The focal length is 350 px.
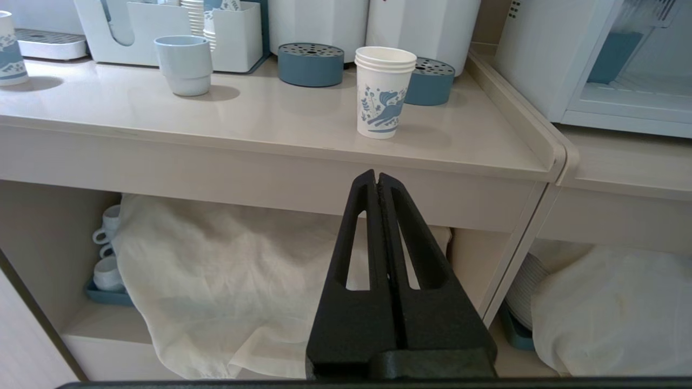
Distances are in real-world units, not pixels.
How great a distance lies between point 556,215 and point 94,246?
918 mm

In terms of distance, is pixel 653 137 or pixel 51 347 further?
pixel 51 347

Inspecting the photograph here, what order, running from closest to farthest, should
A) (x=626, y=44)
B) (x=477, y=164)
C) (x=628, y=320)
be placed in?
(x=477, y=164), (x=626, y=44), (x=628, y=320)

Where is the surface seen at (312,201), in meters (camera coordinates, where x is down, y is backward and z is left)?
(0.005, -0.477, 0.046)

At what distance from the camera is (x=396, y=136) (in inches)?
18.49

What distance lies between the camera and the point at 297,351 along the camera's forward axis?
0.717m

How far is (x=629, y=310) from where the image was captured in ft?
2.213

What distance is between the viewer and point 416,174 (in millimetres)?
438

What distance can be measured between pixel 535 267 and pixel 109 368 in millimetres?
958

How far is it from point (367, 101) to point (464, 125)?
174 mm

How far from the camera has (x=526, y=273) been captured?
75.9 centimetres

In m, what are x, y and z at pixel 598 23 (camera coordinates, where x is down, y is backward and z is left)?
(-0.220, -0.442, -0.318)

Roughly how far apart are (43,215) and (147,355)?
0.344 m

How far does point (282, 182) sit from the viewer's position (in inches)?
18.18

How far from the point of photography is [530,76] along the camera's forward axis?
58.7 centimetres

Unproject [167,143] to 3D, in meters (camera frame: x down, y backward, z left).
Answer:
(-0.066, -0.437, 0.223)

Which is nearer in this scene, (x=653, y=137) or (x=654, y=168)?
(x=654, y=168)

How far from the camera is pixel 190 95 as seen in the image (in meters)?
0.530

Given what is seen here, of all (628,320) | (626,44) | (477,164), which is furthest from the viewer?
(628,320)

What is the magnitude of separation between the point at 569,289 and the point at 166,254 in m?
0.796

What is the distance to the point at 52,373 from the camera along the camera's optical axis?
2.565ft

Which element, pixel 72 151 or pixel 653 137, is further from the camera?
pixel 653 137

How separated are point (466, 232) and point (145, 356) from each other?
71.6 centimetres
